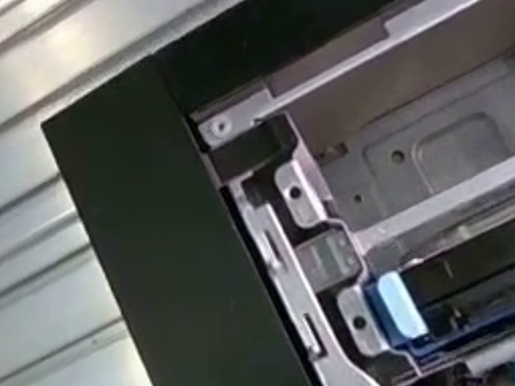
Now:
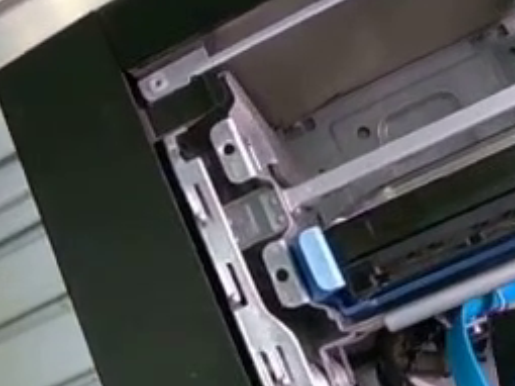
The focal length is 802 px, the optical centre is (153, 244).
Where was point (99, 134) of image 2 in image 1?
[162, 182]
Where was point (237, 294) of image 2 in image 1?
[316, 345]
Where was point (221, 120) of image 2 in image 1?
[285, 162]
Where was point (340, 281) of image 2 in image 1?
[422, 328]
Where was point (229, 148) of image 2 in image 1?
[295, 191]
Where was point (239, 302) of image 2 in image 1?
[319, 353]
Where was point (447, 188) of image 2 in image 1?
out of view
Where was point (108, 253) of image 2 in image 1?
[177, 307]
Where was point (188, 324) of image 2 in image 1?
[268, 379]
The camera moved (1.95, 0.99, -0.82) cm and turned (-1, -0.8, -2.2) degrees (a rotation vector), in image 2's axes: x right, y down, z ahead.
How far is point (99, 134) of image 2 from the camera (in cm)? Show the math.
Match in image 1: (162, 182)
Lens distortion: small
Without the rotation = (162, 182) rotated by (1, 0.8, 2.2) degrees = (176, 168)
Disparity in x = 176 − 99 = 77 px
Pixels from centre = 176 − 153 = 23 px
Depth = (focal length × move right − pixels from centre × move ahead) / disparity = (802 × 1.95 − 23 × (-0.82)) / 77 = (1563.9 − (-18.86)) / 77 = 1582.76 / 77 = 20.6 cm
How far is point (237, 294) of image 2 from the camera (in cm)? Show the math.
Match in image 1: (316, 345)
Lens distortion: small
Without the rotation = (316, 345) rotated by (1, 0.8, 2.2) degrees = (324, 337)
Disparity in x = 324 − 237 = 87 px
Pixels from centre = 324 − 153 = 171 px
Depth = (focal length × move right − pixels from centre × move ahead) / disparity = (802 × 1.95 − 171 × (-0.82)) / 87 = (1563.9 − (-140.22)) / 87 = 1704.12 / 87 = 19.6 cm
